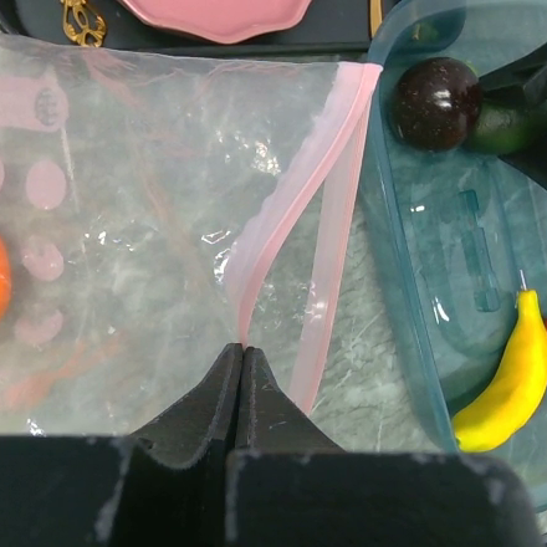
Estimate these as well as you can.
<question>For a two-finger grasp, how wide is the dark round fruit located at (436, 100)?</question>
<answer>About 6.3cm, judging by the image.</answer>
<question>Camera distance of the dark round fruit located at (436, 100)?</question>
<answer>Close to 33.1cm.</answer>
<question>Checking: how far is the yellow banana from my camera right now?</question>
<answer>35.7cm or so.</answer>
